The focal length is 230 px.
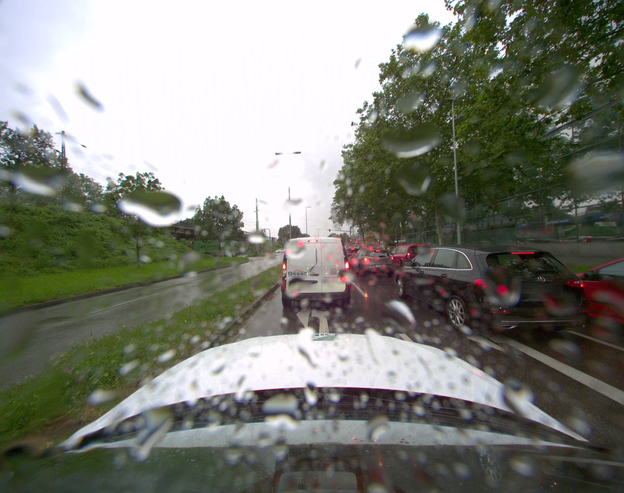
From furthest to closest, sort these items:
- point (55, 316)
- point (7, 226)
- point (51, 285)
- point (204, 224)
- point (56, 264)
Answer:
point (204, 224) → point (7, 226) → point (56, 264) → point (51, 285) → point (55, 316)

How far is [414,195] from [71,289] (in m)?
20.4

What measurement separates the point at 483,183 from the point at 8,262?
29.6 metres

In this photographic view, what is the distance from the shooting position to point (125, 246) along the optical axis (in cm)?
2384

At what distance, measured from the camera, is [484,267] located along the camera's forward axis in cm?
382

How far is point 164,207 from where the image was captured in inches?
720

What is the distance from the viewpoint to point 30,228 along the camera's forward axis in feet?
59.9

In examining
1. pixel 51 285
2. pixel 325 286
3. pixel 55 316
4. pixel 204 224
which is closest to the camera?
pixel 325 286

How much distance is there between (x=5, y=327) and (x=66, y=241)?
1570cm

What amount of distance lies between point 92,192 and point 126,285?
7697cm

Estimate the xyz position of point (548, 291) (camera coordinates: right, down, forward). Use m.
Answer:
(3.52, 0.69, 3.54)

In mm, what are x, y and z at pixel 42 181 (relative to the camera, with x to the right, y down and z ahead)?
(-19077, -4336, 16238)

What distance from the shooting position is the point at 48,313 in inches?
334

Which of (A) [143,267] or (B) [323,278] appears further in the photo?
(A) [143,267]

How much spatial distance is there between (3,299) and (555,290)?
48.2ft

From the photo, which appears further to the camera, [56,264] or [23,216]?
[23,216]

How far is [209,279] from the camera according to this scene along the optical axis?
13467mm

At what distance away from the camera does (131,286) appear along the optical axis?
12.0m

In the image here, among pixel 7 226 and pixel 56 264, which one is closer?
pixel 56 264

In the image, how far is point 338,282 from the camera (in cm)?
560

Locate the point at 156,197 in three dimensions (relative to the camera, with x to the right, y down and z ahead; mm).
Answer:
(-13019, -3801, 18962)

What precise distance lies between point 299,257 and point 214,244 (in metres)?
50.4

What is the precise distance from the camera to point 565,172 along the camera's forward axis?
67.1 ft
